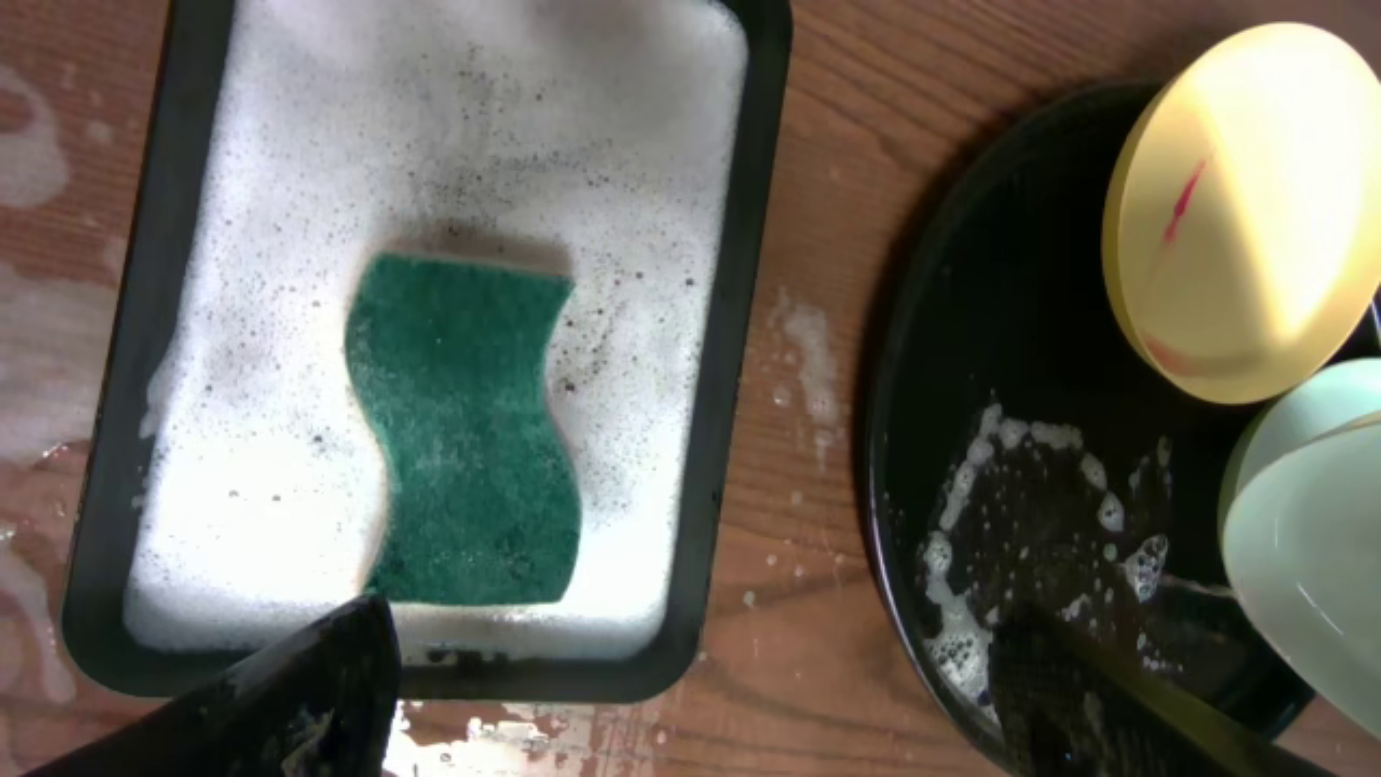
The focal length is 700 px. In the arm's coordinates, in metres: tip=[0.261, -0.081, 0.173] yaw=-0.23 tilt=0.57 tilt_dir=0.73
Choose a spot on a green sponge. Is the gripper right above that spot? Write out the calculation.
Green sponge: at (447, 326)
Where the gripper would land: (532, 487)
Offset right in the image ≈ -0.029 m
Offset up in the image ≈ 0.055 m
Image right, in the arm's axes = (cos(yaw), sin(yaw)) = (cos(-0.23), sin(-0.23)) = (0.974, -0.228)
Image up, in the arm's axes = (-sin(yaw), cos(yaw)) = (0.228, 0.974)
Move = offset right × image right + offset up × image up = -0.029 × (0.974, -0.228) + 0.055 × (0.228, 0.974) = (-0.016, 0.060) m
Target = tip + move = (0.261, -0.081) + (-0.016, 0.060) = (0.245, -0.021) m
Length of the move = √((-0.016)² + 0.060²) = 0.062 m
Lined up (within 0.02 m)? 0.062 ≥ 0.02, so no
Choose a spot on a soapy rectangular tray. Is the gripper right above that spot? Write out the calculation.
Soapy rectangular tray: at (137, 670)
Where the gripper would land: (532, 487)
Offset right in the image ≈ -0.117 m
Offset up in the image ≈ -0.052 m
Image right, in the arm's axes = (cos(yaw), sin(yaw)) = (cos(-0.23), sin(-0.23)) = (0.974, -0.228)
Image up, in the arm's axes = (-sin(yaw), cos(yaw)) = (0.228, 0.974)
Move = offset right × image right + offset up × image up = -0.117 × (0.974, -0.228) + (-0.052) × (0.228, 0.974) = (-0.126, -0.024) m
Target = tip + move = (0.261, -0.081) + (-0.126, -0.024) = (0.135, -0.105) m
Length of the move = √((-0.126)² + (-0.024)²) = 0.128 m
Lined up (within 0.02 m)? 0.128 ≥ 0.02, so no
